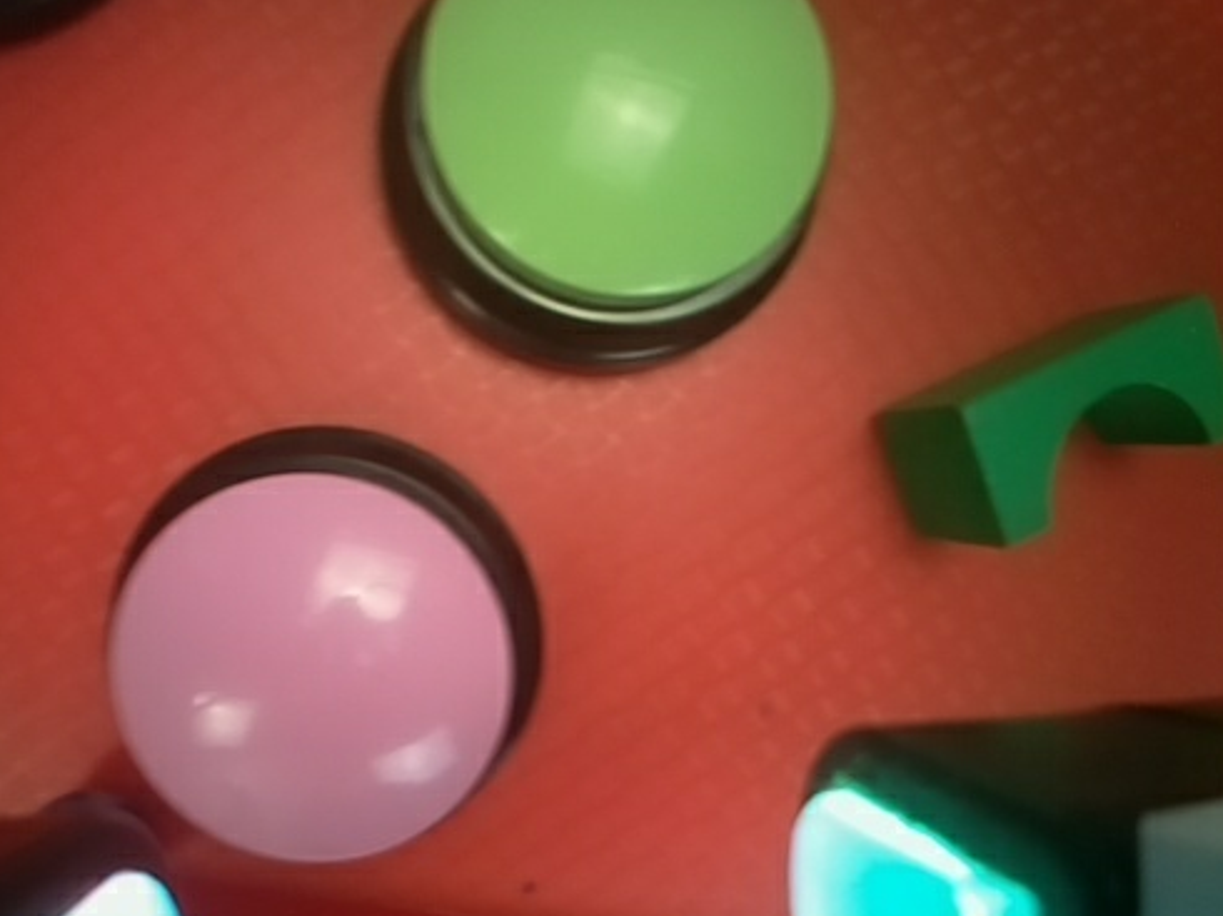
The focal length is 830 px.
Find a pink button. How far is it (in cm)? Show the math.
Location: (313, 647)
Endpoints: (111, 666), (515, 666)
Size in pixels = 515 - 111 = 404 px
True size ≈ 7.1 cm
Depth = focal length · true size / size in pixels = 830 · 7.1 / 404 = 14.6 cm
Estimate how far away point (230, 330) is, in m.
0.170
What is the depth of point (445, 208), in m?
0.144
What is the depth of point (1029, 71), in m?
0.175
